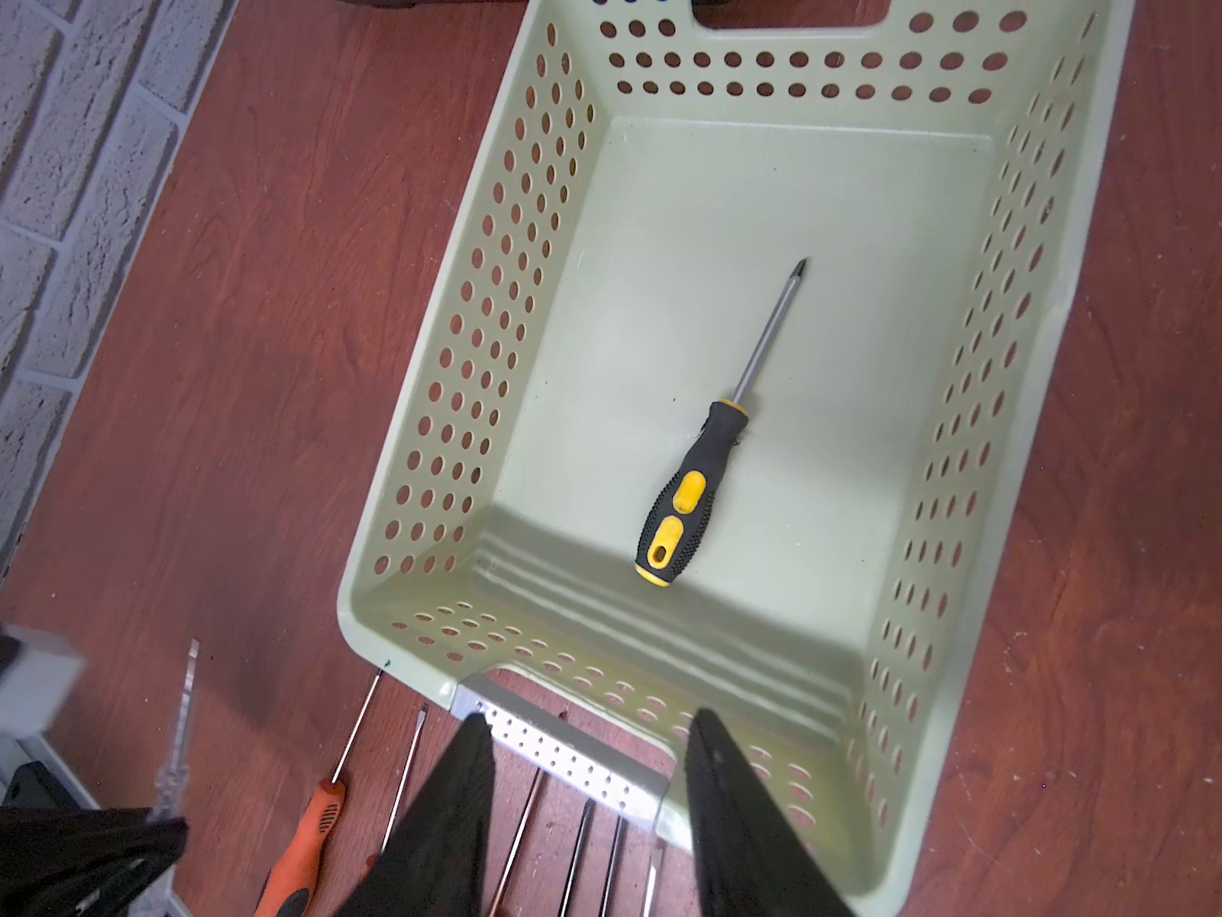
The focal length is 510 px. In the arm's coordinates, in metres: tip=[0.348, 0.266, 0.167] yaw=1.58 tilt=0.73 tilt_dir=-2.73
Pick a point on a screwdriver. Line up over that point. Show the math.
Screwdriver: at (677, 520)
Going straight down, the gripper lands at: (713, 638)
Offset right in the image ≈ -0.011 m
Offset up in the image ≈ 0.048 m
Image right, in the arm's axes = (cos(yaw), sin(yaw)) = (cos(1.58), sin(1.58)) = (-0.009, 1.000)
Image up, in the arm's axes = (-sin(yaw), cos(yaw)) = (-1.000, -0.009)
Move = offset right * image right + offset up * image up = -0.011 * (-0.009, 1.000) + 0.048 * (-1.000, -0.009) = (-0.048, -0.011) m
New position = tip + move = (0.348, 0.266) + (-0.048, -0.011) = (0.300, 0.255) m
Length of the move = sqrt((-0.048)^2 + (-0.011)^2) = 0.049 m
Lined up already (within 0.02 m)? 0.049 >= 0.02, so no
